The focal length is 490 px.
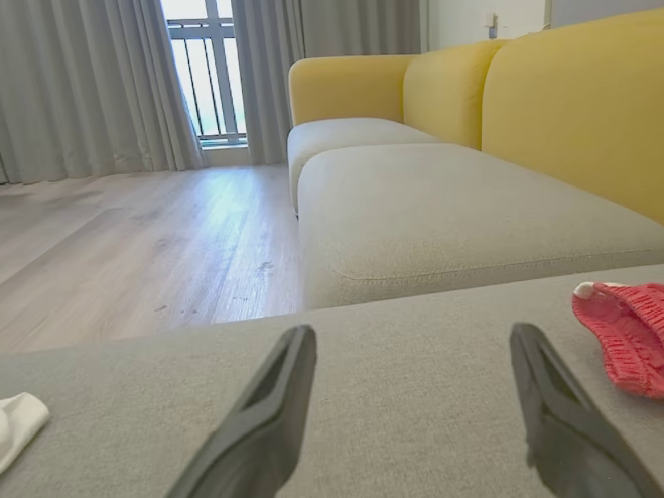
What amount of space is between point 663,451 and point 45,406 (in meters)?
0.358

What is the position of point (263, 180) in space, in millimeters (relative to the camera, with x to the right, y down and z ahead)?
(-401, -405, 3143)

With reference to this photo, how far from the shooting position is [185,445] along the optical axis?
27.5cm

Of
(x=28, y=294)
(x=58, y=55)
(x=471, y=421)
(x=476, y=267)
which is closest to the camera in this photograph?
(x=471, y=421)

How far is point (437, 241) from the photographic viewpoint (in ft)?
2.191

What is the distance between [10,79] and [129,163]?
2.749 feet

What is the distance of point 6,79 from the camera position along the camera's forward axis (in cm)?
354.8

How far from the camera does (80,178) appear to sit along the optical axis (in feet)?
11.981

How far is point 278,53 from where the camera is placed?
360.9 cm

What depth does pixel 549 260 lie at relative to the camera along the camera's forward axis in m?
0.629

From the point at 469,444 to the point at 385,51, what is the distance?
3.734 m

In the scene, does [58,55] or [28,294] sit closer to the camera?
[28,294]

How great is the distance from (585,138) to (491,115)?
59.8 cm

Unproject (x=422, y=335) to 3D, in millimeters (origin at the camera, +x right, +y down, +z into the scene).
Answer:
(69, 65, 365)

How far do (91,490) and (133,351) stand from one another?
0.165 meters

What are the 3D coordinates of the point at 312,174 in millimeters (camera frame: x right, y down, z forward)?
(-44, -188, 1319)

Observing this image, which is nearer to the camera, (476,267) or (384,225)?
(476,267)

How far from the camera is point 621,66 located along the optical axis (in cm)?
88.7

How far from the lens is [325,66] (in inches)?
110.06

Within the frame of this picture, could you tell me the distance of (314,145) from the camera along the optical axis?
182.6 centimetres

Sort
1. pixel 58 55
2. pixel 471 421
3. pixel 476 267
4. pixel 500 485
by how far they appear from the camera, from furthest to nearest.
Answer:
pixel 58 55 > pixel 476 267 > pixel 471 421 > pixel 500 485

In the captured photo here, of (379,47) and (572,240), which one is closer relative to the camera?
(572,240)

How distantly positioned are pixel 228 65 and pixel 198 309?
2.779 m
